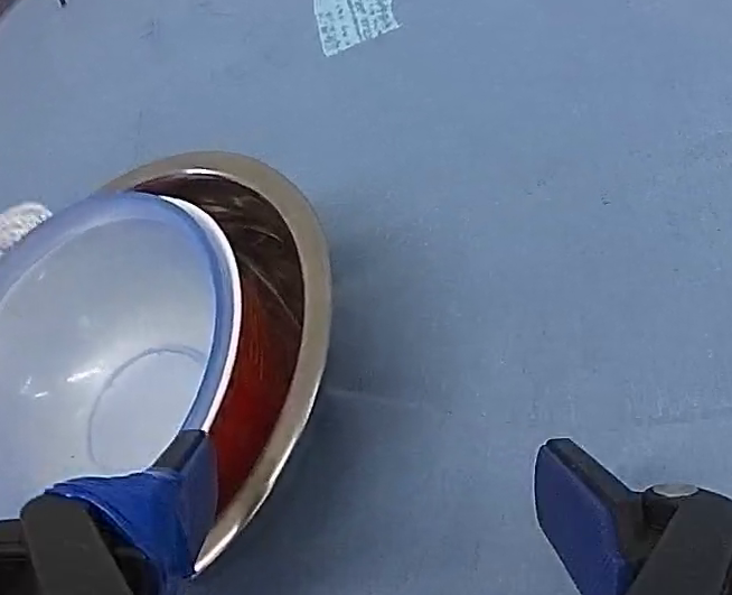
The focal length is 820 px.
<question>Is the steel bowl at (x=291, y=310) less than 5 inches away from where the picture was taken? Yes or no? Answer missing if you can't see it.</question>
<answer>no</answer>
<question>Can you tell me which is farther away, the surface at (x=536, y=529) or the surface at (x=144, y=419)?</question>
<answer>the surface at (x=144, y=419)</answer>
